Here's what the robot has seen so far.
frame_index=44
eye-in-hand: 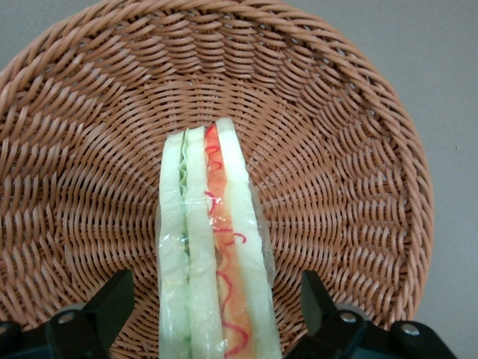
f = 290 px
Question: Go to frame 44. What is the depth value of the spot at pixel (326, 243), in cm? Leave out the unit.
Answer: 22.0

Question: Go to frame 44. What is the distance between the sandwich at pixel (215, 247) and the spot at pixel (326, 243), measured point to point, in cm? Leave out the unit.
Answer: 11.8

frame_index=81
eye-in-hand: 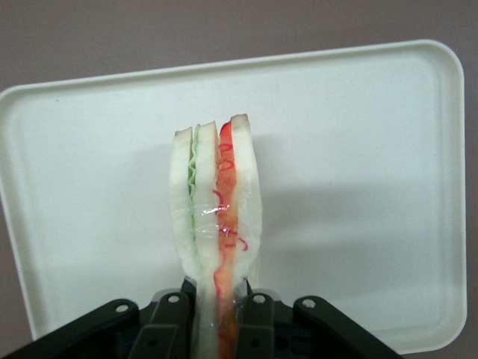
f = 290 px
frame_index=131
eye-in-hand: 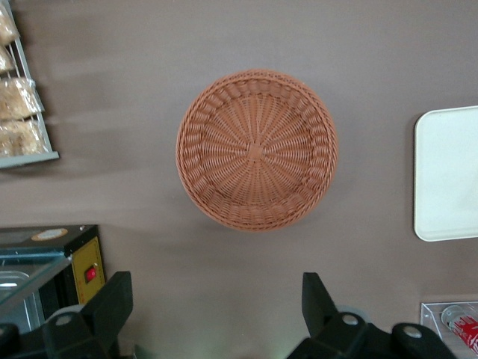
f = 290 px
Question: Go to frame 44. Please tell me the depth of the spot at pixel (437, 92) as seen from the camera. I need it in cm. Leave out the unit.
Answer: 23.7

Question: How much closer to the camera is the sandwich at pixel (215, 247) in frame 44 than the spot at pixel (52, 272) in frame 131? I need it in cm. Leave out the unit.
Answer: 33.4

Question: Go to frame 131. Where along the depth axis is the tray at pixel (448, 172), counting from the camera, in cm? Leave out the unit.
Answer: 57.4

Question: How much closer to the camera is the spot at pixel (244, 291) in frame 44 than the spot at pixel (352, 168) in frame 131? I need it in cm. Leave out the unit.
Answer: 45.4

